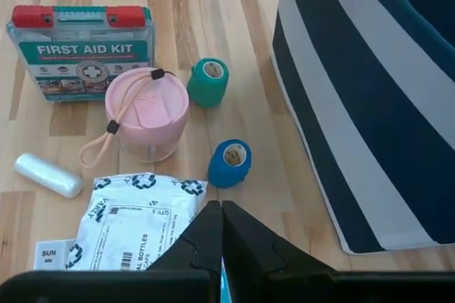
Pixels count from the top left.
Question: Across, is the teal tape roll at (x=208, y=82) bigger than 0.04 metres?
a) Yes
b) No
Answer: a) Yes

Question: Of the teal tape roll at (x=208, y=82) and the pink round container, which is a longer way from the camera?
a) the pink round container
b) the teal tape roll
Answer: b) the teal tape roll

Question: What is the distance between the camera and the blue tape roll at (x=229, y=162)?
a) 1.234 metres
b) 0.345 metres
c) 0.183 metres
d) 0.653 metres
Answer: b) 0.345 metres

